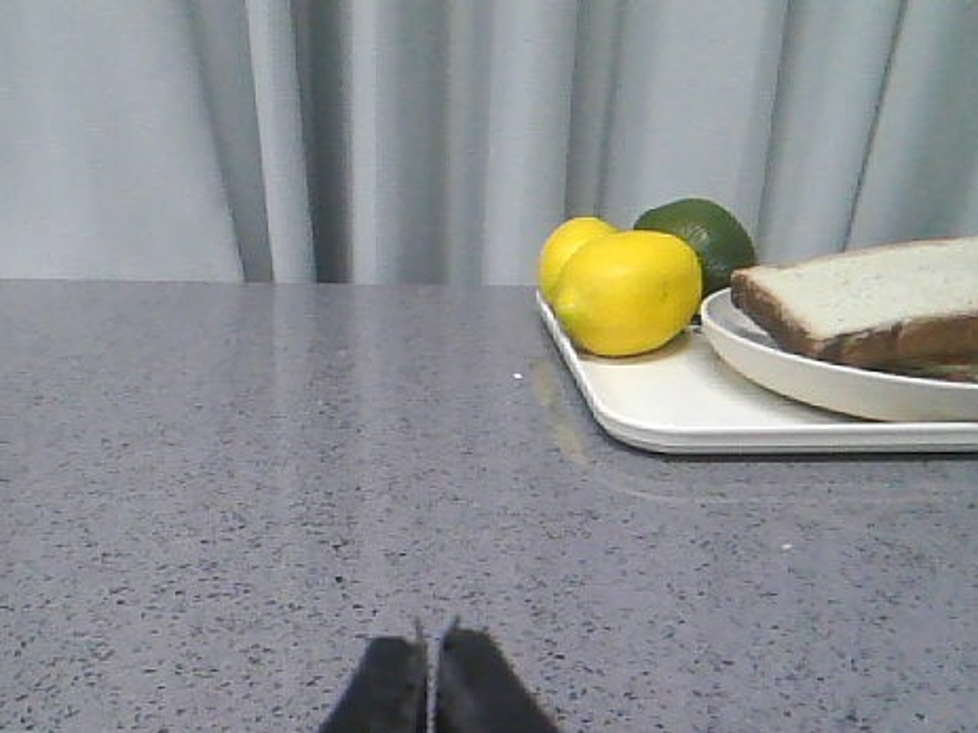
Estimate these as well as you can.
The round white plate or the lemon located at column 630, row 286, which one's closer? The round white plate.
Can you measure the round white plate located at column 841, row 389 to the bread located at column 968, row 296? 8.0cm.
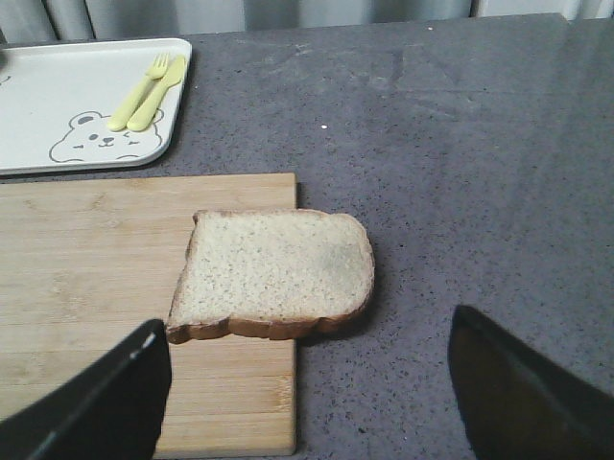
The tray located at column 60, row 90 or the wooden board, which one's closer? The wooden board.
Can you measure the wooden board located at column 92, row 249 to the bread located at column 278, row 273? 15.7cm.
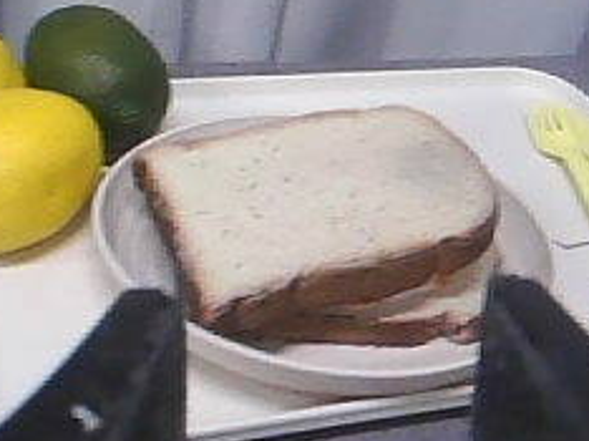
Can you measure the tray located at column 8, row 316 to the round plate located at column 333, row 369? 13.4cm.
